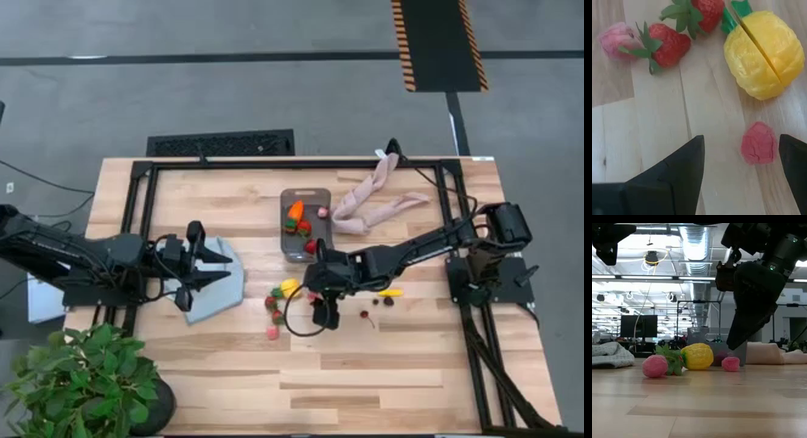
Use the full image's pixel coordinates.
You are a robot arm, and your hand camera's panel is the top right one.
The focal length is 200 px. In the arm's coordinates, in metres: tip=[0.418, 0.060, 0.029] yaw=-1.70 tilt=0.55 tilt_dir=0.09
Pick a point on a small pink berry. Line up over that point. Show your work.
Small pink berry: at (758, 143)
Going straight down, the gripper lands at: (744, 142)
Error right in the picture ≈ 0.010 m
Error up in the picture ≈ -0.001 m
Picture right, in the arm's axes = (cos(yaw), sin(yaw)) = (cos(-1.70), sin(-1.70)) = (-0.129, -0.992)
Picture up, in the arm's axes = (-sin(yaw), cos(yaw)) = (0.992, -0.129)
Move = error right × picture right + error up × picture up = 0.010 × (-0.129, -0.992) + (-0.001) × (0.992, -0.129) = (-0.002, -0.010) m
Goal = tip + move = (0.418, 0.060) + (-0.002, -0.010) = (0.416, 0.050) m
Length of the move = √((-0.002)² + (-0.010)²) = 0.010 m
Lined up before the move (within 0.02 m)? 0.010 < 0.02, so yes
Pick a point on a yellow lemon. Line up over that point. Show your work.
Yellow lemon: at (765, 54)
Going straight down, the gripper lands at: (744, 142)
Error right in the picture ≈ 0.015 m
Error up in the picture ≈ 0.050 m
Picture right, in the arm's axes = (cos(yaw), sin(yaw)) = (cos(-1.70), sin(-1.70)) = (-0.129, -0.992)
Picture up, in the arm's axes = (-sin(yaw), cos(yaw)) = (0.992, -0.129)
Move = error right × picture right + error up × picture up = 0.015 × (-0.129, -0.992) + 0.050 × (0.992, -0.129) = (0.048, -0.021) m
Goal = tip + move = (0.418, 0.060) + (0.048, -0.021) = (0.466, 0.039) m
Length of the move = √(0.048² + (-0.021)²) = 0.052 m
Lined up before the move (within 0.02 m)? 0.052 ≥ 0.02, so no
